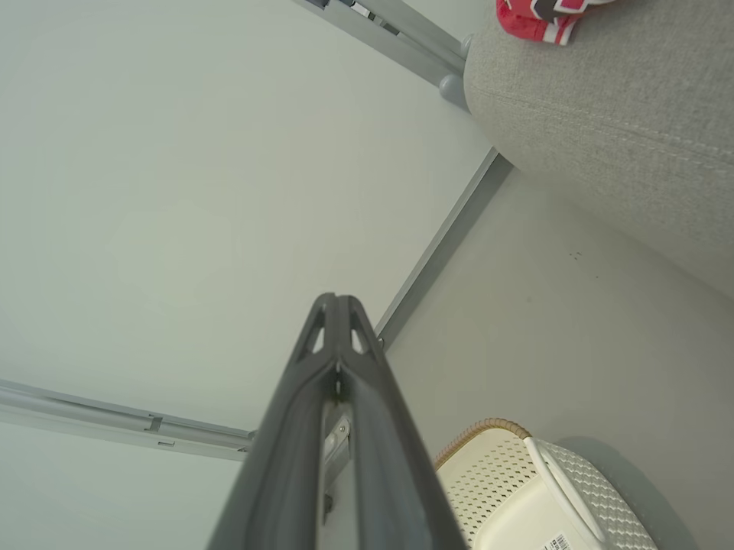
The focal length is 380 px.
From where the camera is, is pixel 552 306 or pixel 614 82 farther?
pixel 552 306

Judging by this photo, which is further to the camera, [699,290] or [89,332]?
[89,332]

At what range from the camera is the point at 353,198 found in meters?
0.714

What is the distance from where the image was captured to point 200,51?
541 mm

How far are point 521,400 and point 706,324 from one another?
250 millimetres

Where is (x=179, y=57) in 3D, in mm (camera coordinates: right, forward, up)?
(-287, 539, 335)

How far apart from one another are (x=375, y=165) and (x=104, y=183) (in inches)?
19.14

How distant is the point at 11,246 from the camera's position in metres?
0.601

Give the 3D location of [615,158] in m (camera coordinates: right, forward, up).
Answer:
(0.152, 0.243, 0.072)

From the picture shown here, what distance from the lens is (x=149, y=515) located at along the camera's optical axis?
2.504 ft

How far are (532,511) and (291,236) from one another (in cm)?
57.1

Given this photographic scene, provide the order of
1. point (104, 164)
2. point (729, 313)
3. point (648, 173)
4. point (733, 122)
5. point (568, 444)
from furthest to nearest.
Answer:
point (104, 164) > point (568, 444) > point (729, 313) > point (648, 173) > point (733, 122)

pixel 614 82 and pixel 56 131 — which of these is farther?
pixel 56 131

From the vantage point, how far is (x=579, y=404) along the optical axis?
20.19 inches

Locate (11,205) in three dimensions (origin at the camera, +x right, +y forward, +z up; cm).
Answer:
(-61.6, 57.1, 12.2)

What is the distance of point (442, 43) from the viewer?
1.975 ft

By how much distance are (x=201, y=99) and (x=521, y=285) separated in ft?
2.004

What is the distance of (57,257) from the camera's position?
24.97 inches

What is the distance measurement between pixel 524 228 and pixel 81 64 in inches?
30.46

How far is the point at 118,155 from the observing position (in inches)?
23.25

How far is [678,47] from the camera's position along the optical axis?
0.187 m

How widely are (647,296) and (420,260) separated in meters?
0.406

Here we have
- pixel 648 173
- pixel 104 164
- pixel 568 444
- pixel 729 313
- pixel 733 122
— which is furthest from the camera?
pixel 104 164
